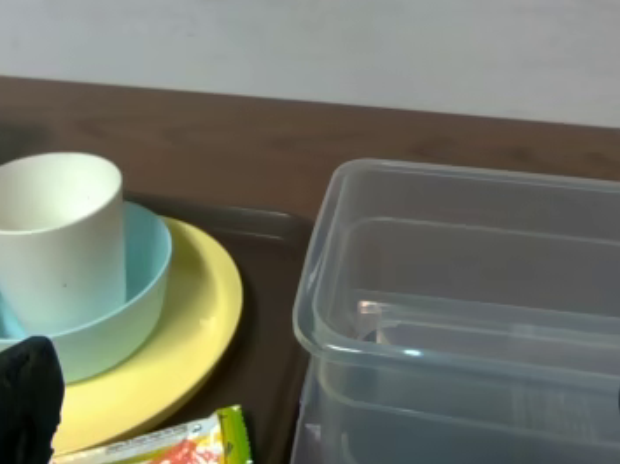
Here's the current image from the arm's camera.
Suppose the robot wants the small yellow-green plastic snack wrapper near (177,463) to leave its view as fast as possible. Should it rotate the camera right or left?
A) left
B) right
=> B
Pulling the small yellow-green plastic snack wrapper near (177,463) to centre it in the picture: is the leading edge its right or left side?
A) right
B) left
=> A
